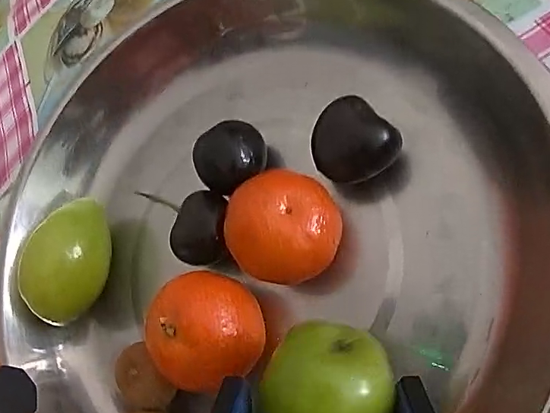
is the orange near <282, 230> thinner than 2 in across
Yes.

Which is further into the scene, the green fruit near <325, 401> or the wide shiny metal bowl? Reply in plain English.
Measured from the camera, the farther of the green fruit near <325, 401> and the wide shiny metal bowl is the wide shiny metal bowl.

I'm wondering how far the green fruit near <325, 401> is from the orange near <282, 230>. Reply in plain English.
The segment joining the orange near <282, 230> and the green fruit near <325, 401> has a length of 2.2 in.

